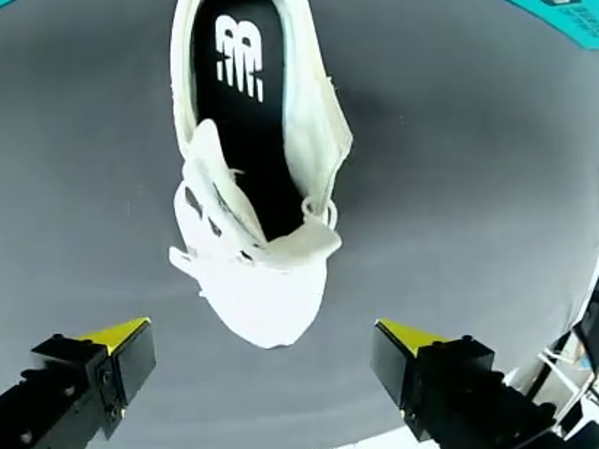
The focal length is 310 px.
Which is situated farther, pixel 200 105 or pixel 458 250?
pixel 458 250

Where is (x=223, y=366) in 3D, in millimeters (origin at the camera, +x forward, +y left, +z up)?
(294, 77, -152)

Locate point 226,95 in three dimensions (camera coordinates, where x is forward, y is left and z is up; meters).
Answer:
(0.178, 0.045, 0.082)

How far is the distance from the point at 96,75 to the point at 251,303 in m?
0.212

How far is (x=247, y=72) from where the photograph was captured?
0.571 feet

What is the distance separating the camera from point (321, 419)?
0.366 metres

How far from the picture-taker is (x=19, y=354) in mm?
236

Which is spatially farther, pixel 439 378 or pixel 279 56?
pixel 279 56

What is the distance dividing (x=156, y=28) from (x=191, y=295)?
0.227 meters

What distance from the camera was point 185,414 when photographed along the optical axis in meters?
0.313

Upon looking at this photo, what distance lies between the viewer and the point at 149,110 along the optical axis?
199mm

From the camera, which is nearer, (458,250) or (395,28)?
(395,28)

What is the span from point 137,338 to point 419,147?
0.862 feet

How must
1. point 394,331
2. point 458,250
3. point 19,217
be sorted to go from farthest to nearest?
point 458,250 > point 19,217 > point 394,331

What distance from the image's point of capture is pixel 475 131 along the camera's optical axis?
27.2 cm

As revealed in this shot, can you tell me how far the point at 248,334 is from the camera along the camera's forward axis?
0.227 m

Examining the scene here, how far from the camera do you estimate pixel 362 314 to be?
310 millimetres

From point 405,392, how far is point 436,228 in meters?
0.242

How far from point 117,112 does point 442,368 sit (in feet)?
0.815

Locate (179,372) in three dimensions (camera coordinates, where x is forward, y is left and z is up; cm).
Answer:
(28.6, 12.5, -16.2)

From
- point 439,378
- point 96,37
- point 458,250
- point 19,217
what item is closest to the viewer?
point 439,378

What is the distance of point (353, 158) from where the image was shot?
250mm

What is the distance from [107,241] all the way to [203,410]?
24.0 cm
